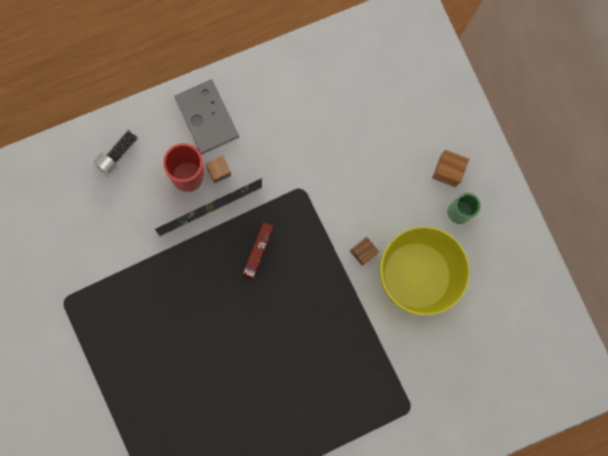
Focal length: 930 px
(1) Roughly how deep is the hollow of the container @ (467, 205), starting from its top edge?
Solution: 4.1 cm
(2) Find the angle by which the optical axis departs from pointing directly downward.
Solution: 9°
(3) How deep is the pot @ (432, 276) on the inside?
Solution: 6.0 cm
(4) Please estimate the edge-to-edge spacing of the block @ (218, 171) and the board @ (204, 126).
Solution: 1.8 cm
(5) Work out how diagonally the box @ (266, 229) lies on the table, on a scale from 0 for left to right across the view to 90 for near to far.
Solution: 69°
